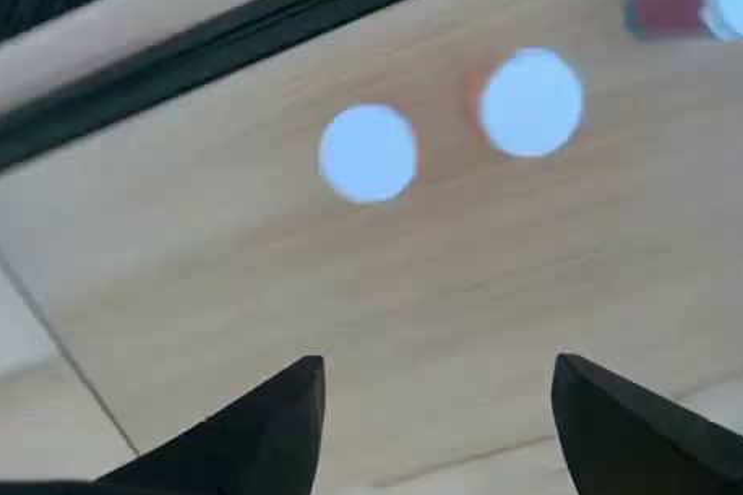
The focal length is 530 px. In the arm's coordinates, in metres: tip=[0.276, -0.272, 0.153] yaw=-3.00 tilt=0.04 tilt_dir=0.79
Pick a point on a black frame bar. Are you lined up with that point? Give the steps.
Black frame bar: pixel (111, 91)
Spot straight below the gripper: (425, 230)
Offset right in the picture ≈ -0.123 m
Offset up in the picture ≈ 0.053 m
Picture right, in the arm's axes = (cos(yaw), sin(yaw)) = (cos(-3.00), sin(-3.00)) = (-0.990, -0.141)
Picture up, in the arm's axes = (-sin(yaw), cos(yaw)) = (0.141, -0.990)
Move = offset right × picture right + offset up × picture up = -0.123 × (-0.990, -0.141) + 0.053 × (0.141, -0.990) = (0.129, -0.035) m
Goal = tip + move = (0.276, -0.272) + (0.129, -0.035) = (0.405, -0.307) m
Distance to move = √(0.129² + (-0.035)²) = 0.134 m
Lined up (within 0.02 m)? 0.134 ≥ 0.02, so no
